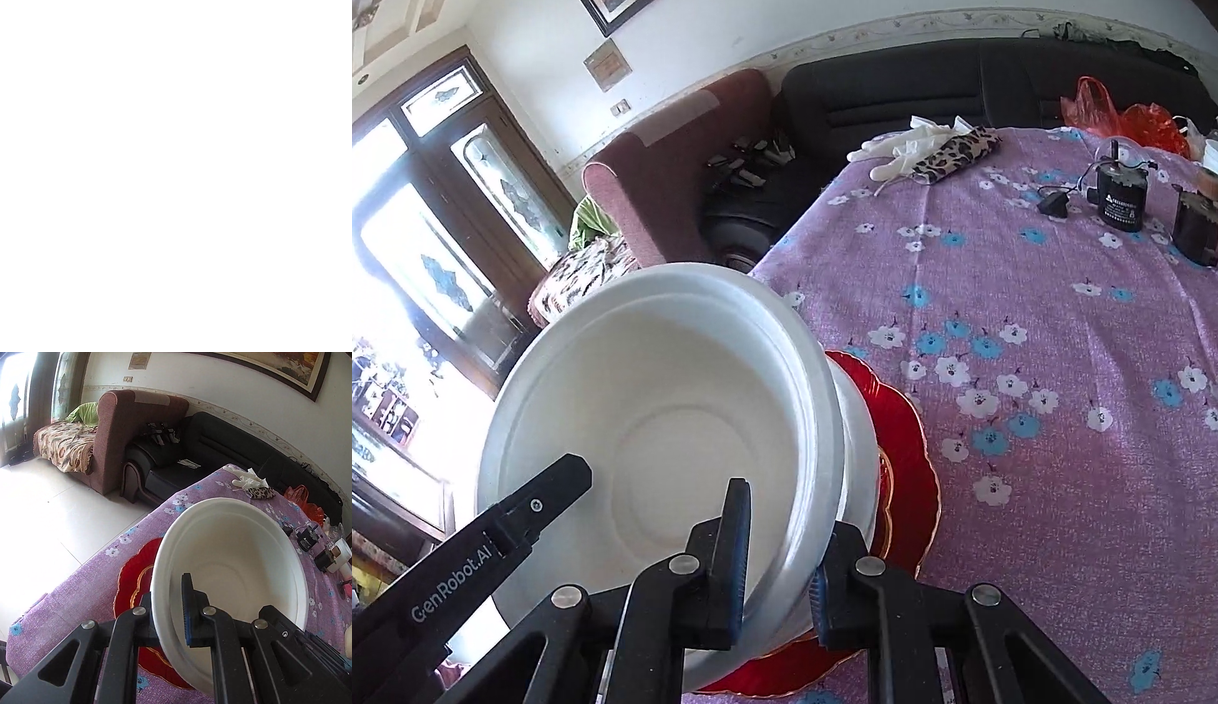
(1) whats closer to the camera the matte white foam bowl @ 663,422 or the leopard-print pouch @ 959,150
A) the matte white foam bowl
B) the leopard-print pouch
Solution: A
(2) Is the glossy red scalloped plate @ 906,459 located more distant from the camera compared to the table @ 1056,365?
A) Yes
B) No
Solution: B
(3) Which is the more faraway one, point 550,542 or point 955,518?
A) point 550,542
B) point 955,518
Solution: B
(4) Quick one: depth of point 472,244?
A) 80.3 inches
B) 26.7 inches
C) 46.3 inches
D) 139.3 inches
Solution: A
